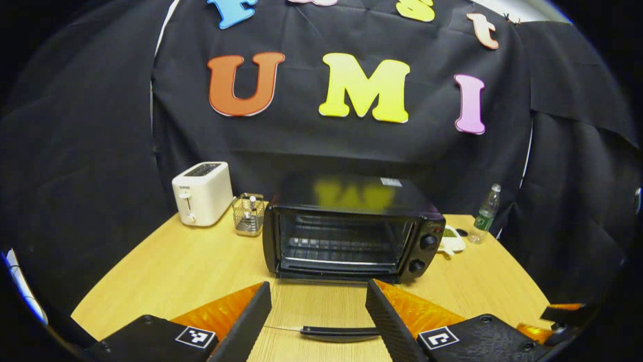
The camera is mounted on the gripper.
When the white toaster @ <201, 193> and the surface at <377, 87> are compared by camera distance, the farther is the surface at <377, 87>.
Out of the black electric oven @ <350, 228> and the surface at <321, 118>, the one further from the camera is the surface at <321, 118>.
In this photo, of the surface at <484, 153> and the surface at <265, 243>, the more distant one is the surface at <484, 153>.
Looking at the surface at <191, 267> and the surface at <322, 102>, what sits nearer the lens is the surface at <191, 267>.
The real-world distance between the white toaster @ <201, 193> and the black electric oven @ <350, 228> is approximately 14.9 in.
